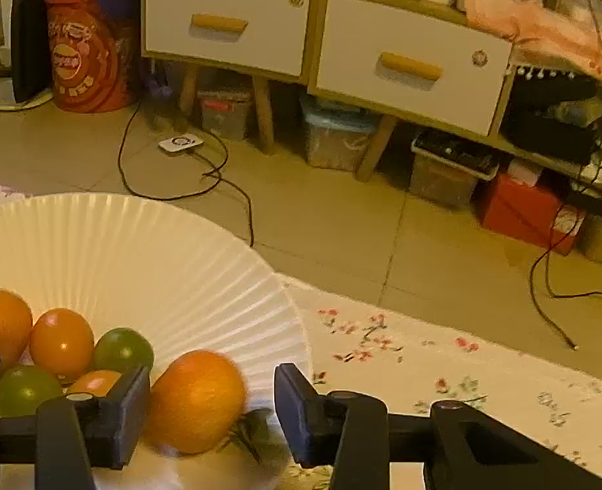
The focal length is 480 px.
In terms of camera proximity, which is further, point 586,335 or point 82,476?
point 586,335

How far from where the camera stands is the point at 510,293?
860mm

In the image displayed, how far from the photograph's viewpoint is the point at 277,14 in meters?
0.89

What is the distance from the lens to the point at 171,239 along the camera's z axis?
9.81 inches

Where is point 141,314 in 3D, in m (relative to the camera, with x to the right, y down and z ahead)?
(-0.080, 0.035, 0.233)

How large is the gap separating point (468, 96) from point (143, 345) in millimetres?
855

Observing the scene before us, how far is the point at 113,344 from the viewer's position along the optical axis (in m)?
0.20

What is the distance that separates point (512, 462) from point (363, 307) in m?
0.21

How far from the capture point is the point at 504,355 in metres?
0.27

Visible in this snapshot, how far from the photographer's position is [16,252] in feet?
0.75

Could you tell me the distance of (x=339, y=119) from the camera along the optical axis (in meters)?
1.03

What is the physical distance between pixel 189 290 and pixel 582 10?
115.2 cm

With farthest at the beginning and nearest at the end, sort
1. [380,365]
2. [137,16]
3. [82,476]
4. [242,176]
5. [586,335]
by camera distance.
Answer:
1. [137,16]
2. [242,176]
3. [586,335]
4. [380,365]
5. [82,476]

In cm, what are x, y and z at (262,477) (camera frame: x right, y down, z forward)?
(-1.1, 7.9, 15.1)

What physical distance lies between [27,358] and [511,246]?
98.8cm

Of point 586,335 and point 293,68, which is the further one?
point 293,68

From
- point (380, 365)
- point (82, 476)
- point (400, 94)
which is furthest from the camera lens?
point (400, 94)

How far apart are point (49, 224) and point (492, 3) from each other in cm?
91.1

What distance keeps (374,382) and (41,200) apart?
206mm

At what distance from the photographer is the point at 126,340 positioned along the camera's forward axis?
19.8cm

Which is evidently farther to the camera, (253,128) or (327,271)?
(253,128)

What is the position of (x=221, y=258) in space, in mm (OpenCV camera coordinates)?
(-40, 6, 241)

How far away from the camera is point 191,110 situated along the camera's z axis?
1.12 m
